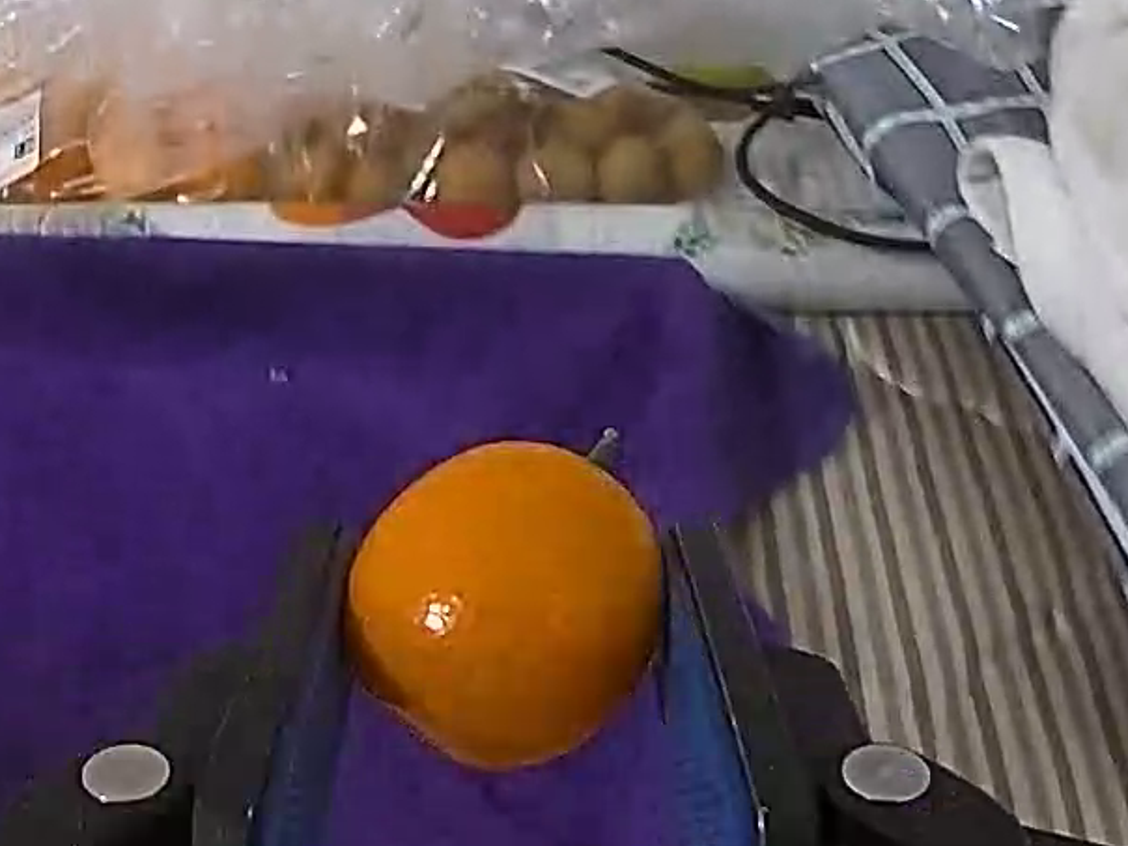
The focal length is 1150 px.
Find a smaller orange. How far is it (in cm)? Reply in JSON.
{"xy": [501, 596], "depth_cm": 10.1}
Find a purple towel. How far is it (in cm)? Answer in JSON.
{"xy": [107, 521], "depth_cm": 29.8}
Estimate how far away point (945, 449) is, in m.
0.309
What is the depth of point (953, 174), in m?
0.316
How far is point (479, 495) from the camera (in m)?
0.108
